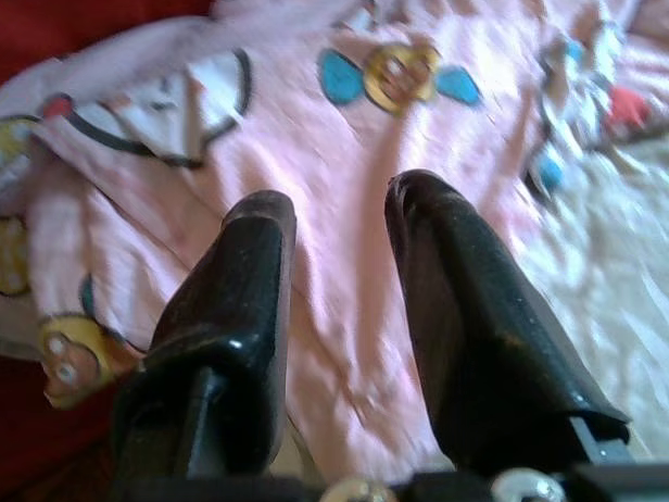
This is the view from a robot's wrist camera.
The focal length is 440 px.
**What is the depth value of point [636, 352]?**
0.321 m.

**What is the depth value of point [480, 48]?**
0.402 m.

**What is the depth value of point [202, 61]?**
0.356 m.

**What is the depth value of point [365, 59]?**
0.374 m.

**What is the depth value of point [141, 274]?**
0.316 m.

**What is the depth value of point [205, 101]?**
0.332 m.

